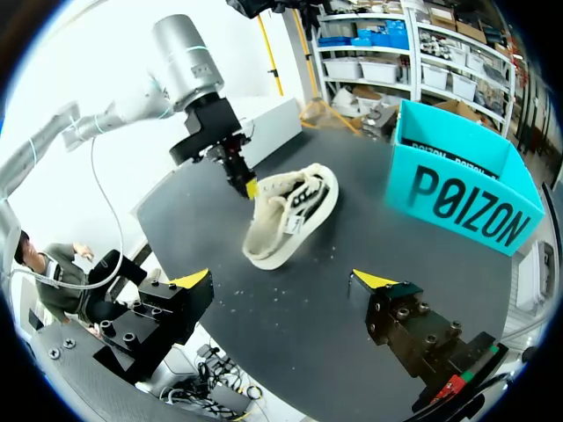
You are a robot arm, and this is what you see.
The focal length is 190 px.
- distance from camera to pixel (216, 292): 0.320m
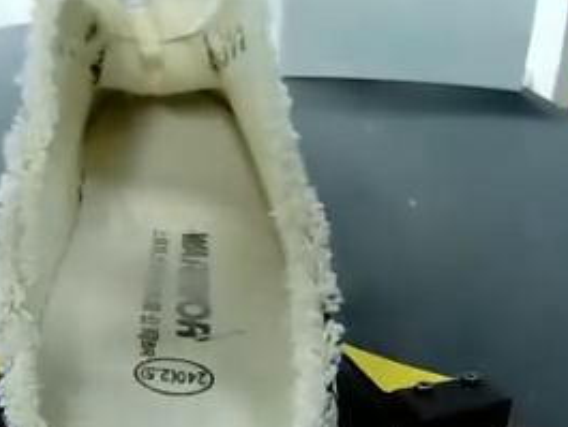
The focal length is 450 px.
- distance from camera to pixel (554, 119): 0.386m
